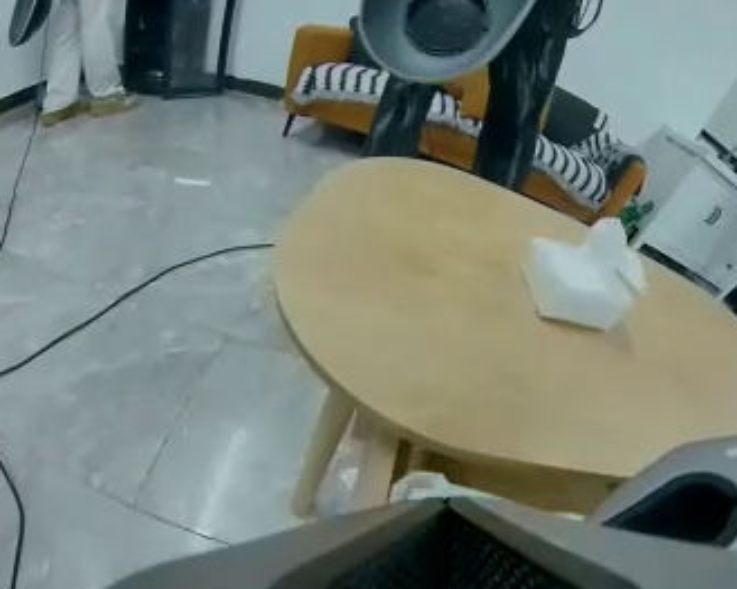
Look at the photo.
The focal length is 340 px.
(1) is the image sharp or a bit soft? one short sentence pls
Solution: The image is a bit soft and blurry.
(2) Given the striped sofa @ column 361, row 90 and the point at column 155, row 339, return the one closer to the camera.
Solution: It looks like the point at column 155, row 339 is nearer.
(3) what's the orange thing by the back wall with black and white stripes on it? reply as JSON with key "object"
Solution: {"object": "sofa"}
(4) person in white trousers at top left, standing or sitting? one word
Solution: standing
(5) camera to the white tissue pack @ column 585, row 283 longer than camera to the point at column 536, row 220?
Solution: no
